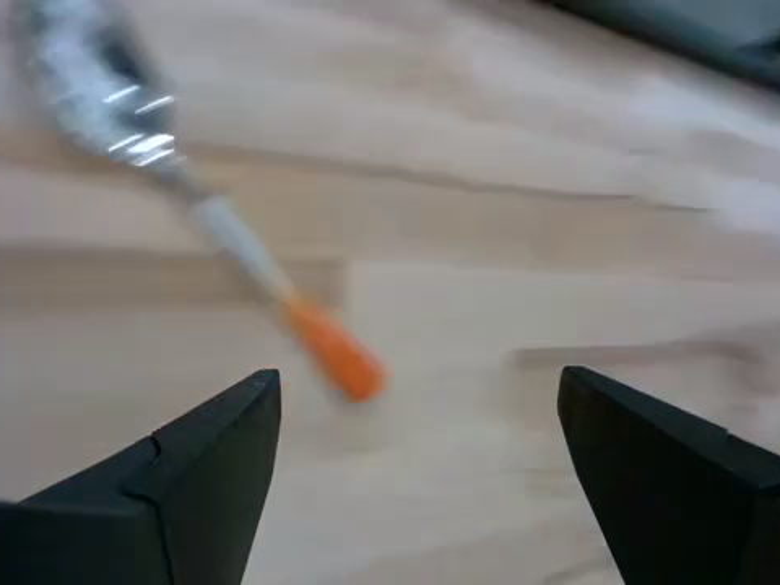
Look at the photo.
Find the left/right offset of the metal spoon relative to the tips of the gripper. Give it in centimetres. For the metal spoon: 11.9 centimetres to the left.
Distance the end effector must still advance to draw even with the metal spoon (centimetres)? 13.0 centimetres more.
